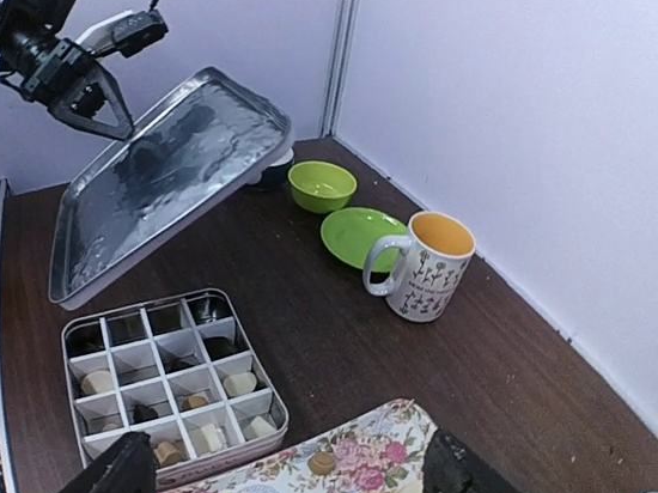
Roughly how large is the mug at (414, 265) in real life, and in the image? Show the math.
Real size ≈ 13.4 cm
Opposite edges: (392, 307), (442, 214)
Apparent size = √((442 - 392)² + (307 - 214)²) = 106 px
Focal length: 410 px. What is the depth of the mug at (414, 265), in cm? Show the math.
Distance = focal length · real size / apparent size = 410 · 13.4 / 106 = 51.8 cm
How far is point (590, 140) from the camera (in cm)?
43.7
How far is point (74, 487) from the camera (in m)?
0.063
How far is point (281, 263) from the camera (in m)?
0.564
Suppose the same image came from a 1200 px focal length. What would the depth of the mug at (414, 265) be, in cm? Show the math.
Distance = focal length · real size / apparent size = 1200 · 13.4 / 106 = 151.7 cm
